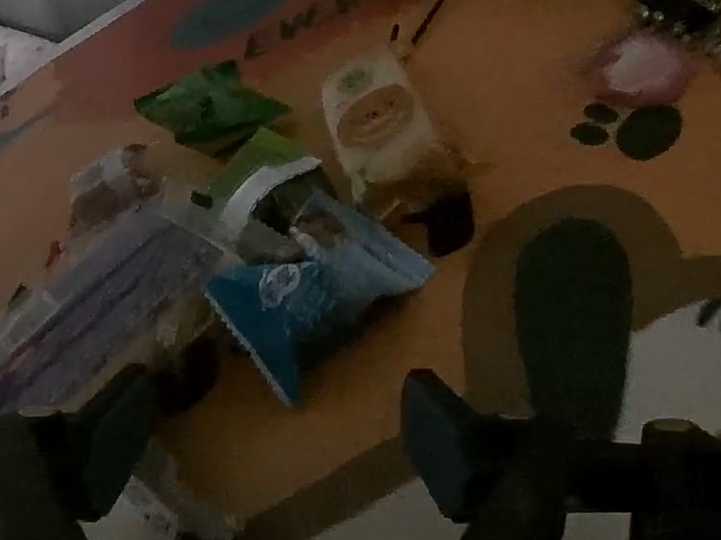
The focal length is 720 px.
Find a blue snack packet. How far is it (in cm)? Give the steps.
Location: (288, 313)
Endpoints: (245, 348), (377, 224)
Size in pixels = sqrt((377 - 245)**2 + (348 - 224)**2) = 181 px
Actual size ~ 5.4 cm
Depth = focal length * actual size / size in pixels = 720 * 5.4 / 181 = 21.5 cm
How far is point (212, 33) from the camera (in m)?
0.427
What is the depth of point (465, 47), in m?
0.298
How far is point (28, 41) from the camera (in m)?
1.023
